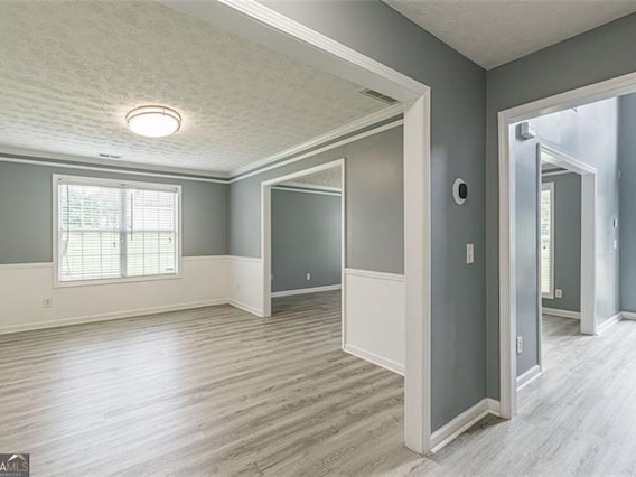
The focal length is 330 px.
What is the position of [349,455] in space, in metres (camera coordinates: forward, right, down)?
(1.98, 0.19, 1.30)

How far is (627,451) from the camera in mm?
2004

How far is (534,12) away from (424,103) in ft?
2.31

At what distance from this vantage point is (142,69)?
7.88 ft

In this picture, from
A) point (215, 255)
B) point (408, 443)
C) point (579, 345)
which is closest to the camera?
point (408, 443)

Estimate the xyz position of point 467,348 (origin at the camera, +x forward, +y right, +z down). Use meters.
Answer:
(2.30, 1.04, 0.77)

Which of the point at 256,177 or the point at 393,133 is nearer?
the point at 393,133

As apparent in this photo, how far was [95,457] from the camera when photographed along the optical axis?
1.97 metres

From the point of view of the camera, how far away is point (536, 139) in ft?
9.67

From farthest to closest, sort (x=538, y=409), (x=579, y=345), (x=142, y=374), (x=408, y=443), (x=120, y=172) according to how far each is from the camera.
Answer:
1. (x=120, y=172)
2. (x=579, y=345)
3. (x=142, y=374)
4. (x=538, y=409)
5. (x=408, y=443)

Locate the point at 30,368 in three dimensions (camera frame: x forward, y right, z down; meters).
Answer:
(3.26, -2.83, 1.29)

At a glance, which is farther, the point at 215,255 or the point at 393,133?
the point at 215,255

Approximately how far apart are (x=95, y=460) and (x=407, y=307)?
2049 mm

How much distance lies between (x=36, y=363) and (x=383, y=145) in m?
4.20

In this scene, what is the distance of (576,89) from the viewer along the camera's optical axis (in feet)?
6.50

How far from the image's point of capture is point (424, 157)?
195 cm

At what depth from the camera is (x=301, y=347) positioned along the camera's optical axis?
3912 mm

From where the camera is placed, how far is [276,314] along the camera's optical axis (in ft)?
18.3

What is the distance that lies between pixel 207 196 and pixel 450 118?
16.6 ft

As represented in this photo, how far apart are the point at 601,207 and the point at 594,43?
11.8ft

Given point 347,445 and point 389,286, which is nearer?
point 347,445

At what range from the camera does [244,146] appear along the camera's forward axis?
14.7ft

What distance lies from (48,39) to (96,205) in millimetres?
3720
